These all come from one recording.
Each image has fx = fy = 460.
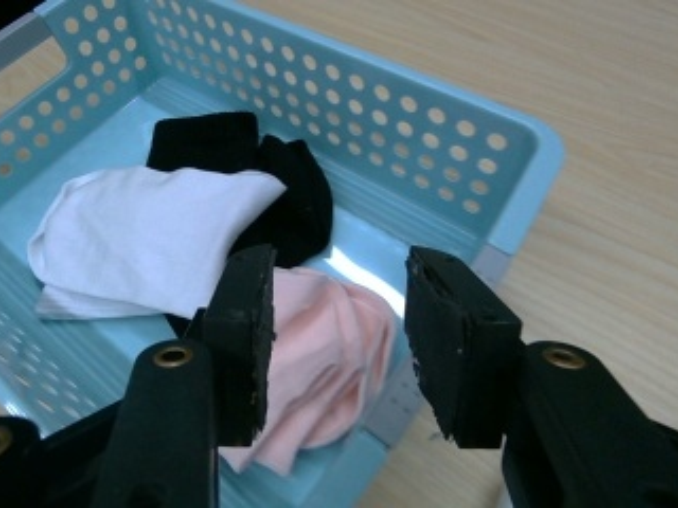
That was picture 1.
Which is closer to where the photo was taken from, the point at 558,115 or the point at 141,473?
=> The point at 141,473.
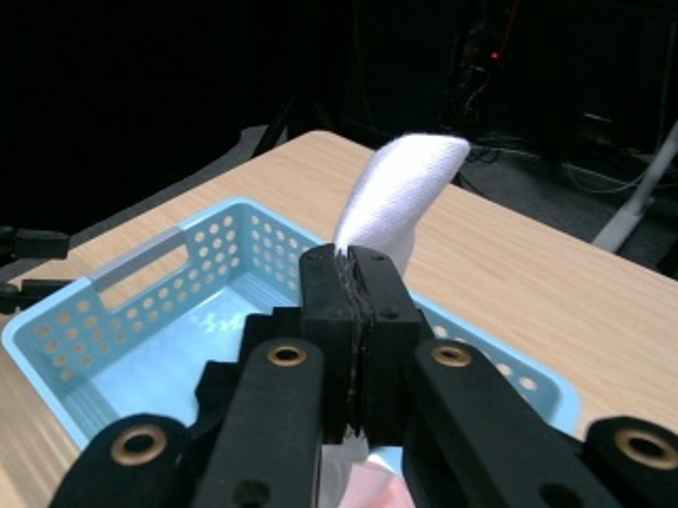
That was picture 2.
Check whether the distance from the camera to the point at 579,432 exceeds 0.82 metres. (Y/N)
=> N.
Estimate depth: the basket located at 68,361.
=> 0.317 metres.
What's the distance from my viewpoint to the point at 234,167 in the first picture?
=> 0.268 metres.
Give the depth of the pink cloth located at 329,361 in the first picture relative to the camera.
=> 0.205 metres.
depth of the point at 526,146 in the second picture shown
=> 1.958 metres.
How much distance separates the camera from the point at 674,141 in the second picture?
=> 1.416 metres.
